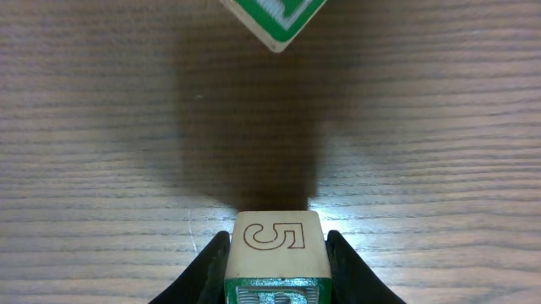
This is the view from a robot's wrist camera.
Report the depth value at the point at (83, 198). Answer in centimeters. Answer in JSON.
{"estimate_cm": 11.0}

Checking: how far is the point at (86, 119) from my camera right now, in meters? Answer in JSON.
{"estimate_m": 0.101}

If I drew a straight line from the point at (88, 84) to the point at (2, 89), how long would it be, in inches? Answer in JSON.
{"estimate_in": 1.2}

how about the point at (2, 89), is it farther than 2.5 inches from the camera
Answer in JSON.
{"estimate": true}

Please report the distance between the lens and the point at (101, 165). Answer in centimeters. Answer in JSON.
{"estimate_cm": 10.6}

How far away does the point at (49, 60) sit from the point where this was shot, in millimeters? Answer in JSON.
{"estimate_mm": 95}

